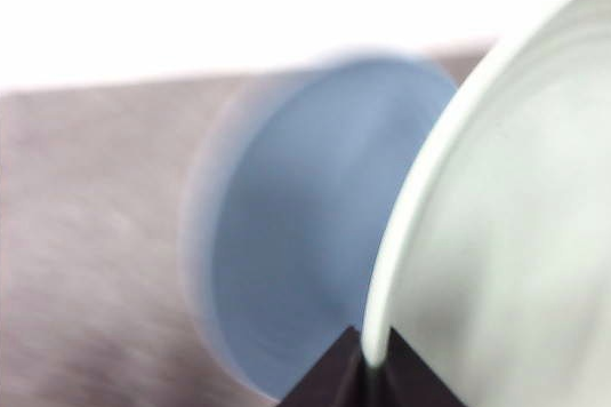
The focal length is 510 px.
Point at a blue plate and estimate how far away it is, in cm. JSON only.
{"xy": [296, 200], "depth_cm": 28.4}
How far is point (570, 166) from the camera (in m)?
0.154
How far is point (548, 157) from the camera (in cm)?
14.9
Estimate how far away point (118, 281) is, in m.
0.502
